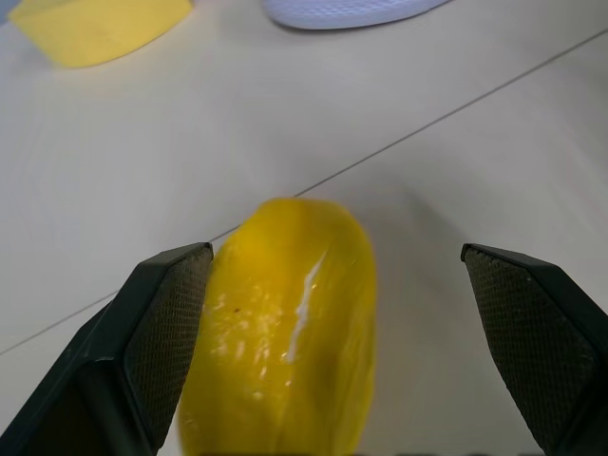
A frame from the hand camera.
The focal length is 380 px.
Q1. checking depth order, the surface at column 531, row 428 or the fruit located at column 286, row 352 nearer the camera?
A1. the surface at column 531, row 428

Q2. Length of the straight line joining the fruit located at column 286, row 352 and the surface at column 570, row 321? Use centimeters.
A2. 6.4 centimeters

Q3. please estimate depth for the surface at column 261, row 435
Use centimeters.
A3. 9.1 centimeters

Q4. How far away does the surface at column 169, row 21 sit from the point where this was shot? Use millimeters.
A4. 300 millimeters

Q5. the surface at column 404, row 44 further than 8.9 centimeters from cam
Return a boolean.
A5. true

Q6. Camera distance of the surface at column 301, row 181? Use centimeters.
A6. 19.1 centimeters

